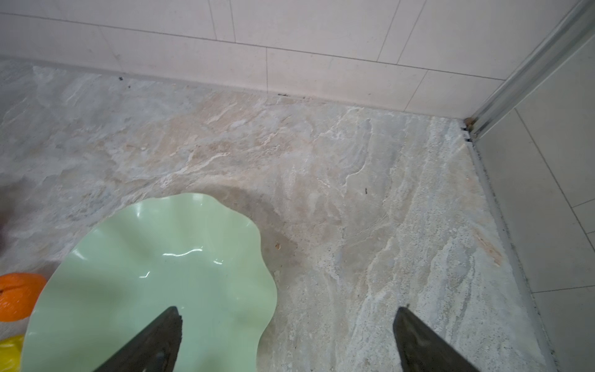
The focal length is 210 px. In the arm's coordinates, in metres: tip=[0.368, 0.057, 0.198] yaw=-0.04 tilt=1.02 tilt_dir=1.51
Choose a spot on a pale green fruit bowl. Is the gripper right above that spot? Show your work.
Pale green fruit bowl: pixel (174, 252)
Where the gripper would land: (279, 330)
Offset right in the picture ≈ -0.138 m
Offset up in the picture ≈ 0.084 m
Picture right, in the arm's axes = (cos(yaw), sin(yaw)) = (cos(-0.04), sin(-0.04)) = (0.999, -0.040)
Picture up, in the arm's axes = (-sin(yaw), cos(yaw)) = (0.040, 0.999)
Move = offset right × picture right + offset up × picture up = -0.138 × (0.999, -0.040) + 0.084 × (0.040, 0.999) = (-0.135, 0.089) m
Target = tip + move = (0.368, 0.057) + (-0.135, 0.089) = (0.233, 0.146) m
Length of the move = √((-0.135)² + 0.089²) = 0.162 m
Lined up (within 0.02 m)? 0.162 ≥ 0.02, so no
